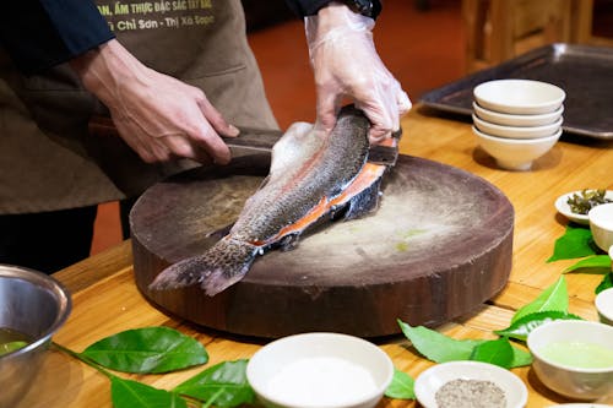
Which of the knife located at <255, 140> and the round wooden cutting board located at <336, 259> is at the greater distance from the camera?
The knife
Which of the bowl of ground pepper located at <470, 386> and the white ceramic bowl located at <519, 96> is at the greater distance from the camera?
The white ceramic bowl
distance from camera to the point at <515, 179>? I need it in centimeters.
Around 170.2 centimeters
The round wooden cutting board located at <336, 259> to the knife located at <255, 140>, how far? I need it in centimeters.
Around 26.1 centimeters
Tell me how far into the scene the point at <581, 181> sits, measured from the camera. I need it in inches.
Around 66.6 inches
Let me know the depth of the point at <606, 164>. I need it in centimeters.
Around 174.2 centimeters
